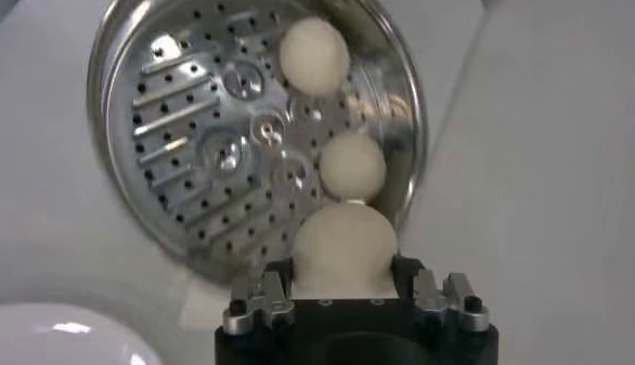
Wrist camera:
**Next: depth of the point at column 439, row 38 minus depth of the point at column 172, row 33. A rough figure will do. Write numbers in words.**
three hundred forty-four millimetres

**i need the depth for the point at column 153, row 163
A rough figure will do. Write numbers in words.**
three hundred eighteen millimetres

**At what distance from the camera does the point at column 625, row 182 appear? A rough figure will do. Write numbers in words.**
three hundred eighty-four millimetres

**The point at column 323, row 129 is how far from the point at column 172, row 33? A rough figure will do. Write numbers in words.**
one hundred seventy-three millimetres

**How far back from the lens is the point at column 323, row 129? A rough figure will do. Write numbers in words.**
three hundred ninety-five millimetres

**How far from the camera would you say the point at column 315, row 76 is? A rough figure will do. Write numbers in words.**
three hundred sixty-one millimetres

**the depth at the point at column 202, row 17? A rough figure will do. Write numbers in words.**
three hundred forty-five millimetres

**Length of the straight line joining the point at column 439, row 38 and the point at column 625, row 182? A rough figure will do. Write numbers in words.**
four hundred fifteen millimetres

